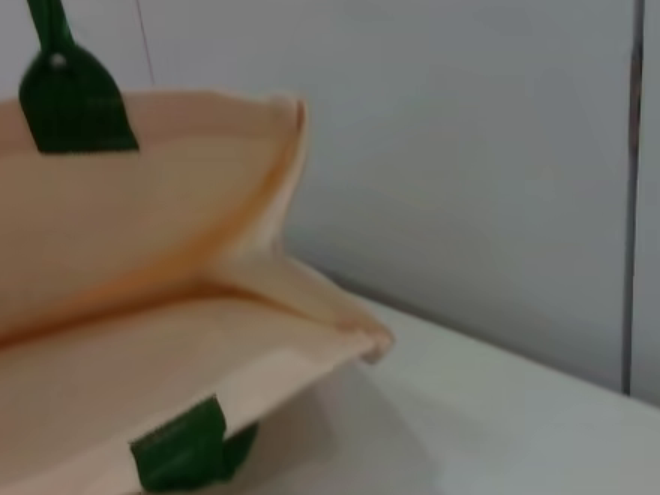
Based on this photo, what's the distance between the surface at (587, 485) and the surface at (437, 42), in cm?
23.4 cm.
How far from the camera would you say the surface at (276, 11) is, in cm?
55.6 cm.
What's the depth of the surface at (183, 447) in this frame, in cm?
36.1 cm.
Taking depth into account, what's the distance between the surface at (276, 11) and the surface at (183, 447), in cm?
29.7 cm.
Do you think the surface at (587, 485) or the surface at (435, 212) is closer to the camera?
The surface at (587, 485).
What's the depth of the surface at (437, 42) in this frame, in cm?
47.6 cm.
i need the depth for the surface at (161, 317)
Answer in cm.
50.6 cm.
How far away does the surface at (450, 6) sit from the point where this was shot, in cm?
46.2 cm.
